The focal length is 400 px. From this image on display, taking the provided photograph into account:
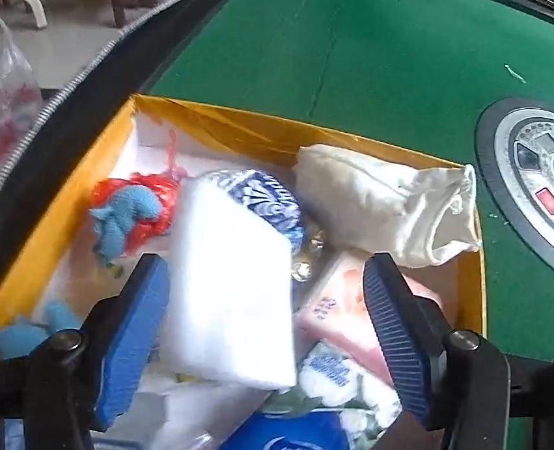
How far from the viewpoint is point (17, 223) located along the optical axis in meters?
0.21

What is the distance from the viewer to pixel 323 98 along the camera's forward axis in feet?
1.02

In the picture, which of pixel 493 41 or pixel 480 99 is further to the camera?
pixel 493 41

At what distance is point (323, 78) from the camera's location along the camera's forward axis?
327mm

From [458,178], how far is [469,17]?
37.8cm

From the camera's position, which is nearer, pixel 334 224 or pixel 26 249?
pixel 26 249

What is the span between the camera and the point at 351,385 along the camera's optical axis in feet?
0.55

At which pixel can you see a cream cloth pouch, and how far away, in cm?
[390, 200], 20.0 cm

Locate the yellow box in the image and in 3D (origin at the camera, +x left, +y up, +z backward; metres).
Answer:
[258, 124], at (0.011, 0.061, -0.238)

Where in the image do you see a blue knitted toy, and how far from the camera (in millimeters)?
[121, 219], 190 millimeters

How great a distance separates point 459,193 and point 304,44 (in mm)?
233

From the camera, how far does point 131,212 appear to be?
0.19m

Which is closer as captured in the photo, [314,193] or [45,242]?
[45,242]

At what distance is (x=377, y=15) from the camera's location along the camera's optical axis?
407 mm

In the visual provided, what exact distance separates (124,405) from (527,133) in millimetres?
373

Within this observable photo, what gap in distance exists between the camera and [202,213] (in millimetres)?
158

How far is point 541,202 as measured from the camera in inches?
10.57

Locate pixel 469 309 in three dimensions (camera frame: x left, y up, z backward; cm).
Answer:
(-9.6, -4.6, -18.4)

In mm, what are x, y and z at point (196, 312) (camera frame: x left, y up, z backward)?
(28, -32, -140)

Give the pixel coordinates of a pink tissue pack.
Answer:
(344, 317)

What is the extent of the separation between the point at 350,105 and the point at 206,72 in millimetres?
123

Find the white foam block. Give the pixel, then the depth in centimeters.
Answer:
(231, 283), 15.8 centimeters
